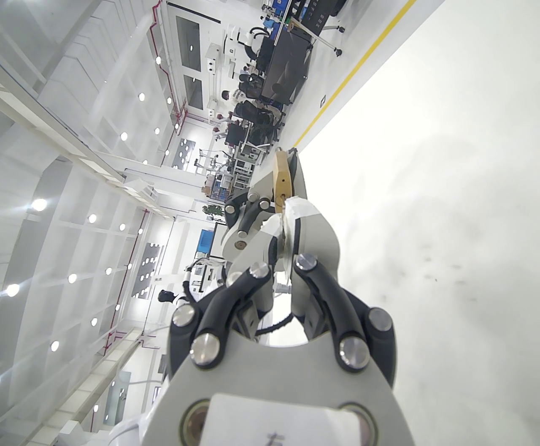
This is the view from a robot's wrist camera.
Give me the depth of the point at (x=217, y=326). Measure in inches. 2.9 inches.
How much distance separates the camera from the point at (x=311, y=431), in inches? 2.0 inches.
Please estimate how far the point at (x=301, y=241) lies from the point at (x=217, y=326). Measure in inches. 2.4 inches.
Measured from the camera, is the point at (x=362, y=327) farther than the point at (x=494, y=303)? No.
What's the straight distance from the point at (x=494, y=303) over to the point at (x=297, y=268), in inches? 6.8 inches.
depth from camera for the point at (x=301, y=241)
Measure in inches. 4.6 inches.
Of the two, the point at (x=297, y=268) and the point at (x=284, y=312), which is closest to the camera? The point at (x=297, y=268).
